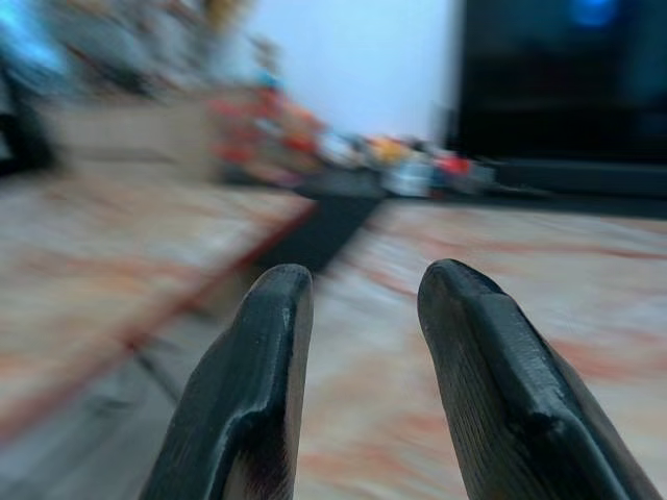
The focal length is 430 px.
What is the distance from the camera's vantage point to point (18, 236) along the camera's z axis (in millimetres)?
811

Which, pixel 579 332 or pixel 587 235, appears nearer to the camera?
pixel 579 332

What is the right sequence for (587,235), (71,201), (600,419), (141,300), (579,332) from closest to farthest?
1. (600,419)
2. (579,332)
3. (141,300)
4. (587,235)
5. (71,201)

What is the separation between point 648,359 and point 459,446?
42.9 centimetres

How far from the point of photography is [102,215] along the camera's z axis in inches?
34.19

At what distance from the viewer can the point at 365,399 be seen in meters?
0.37

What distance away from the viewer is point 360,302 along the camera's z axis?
0.51 meters

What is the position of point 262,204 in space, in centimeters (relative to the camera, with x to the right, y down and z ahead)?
(-15.9, -10.1, 88.3)

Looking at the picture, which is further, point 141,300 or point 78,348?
point 141,300

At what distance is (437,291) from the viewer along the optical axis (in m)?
0.09

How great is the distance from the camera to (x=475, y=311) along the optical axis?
0.237ft

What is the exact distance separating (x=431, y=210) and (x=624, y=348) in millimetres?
481

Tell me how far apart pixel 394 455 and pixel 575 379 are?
0.939 ft

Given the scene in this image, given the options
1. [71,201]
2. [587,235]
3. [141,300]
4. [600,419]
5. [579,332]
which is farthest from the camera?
[71,201]

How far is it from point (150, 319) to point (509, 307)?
51.5 cm

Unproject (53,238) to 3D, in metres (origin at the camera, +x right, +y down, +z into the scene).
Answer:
(-0.542, -0.030, 0.801)

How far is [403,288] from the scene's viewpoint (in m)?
0.54

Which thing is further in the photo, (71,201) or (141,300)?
(71,201)

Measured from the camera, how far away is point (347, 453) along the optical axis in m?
0.32

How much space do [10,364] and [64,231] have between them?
0.45 metres

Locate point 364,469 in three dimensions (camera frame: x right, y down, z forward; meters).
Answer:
(0.019, 0.157, 0.309)

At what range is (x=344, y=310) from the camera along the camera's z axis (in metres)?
0.50

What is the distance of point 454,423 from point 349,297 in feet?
1.47
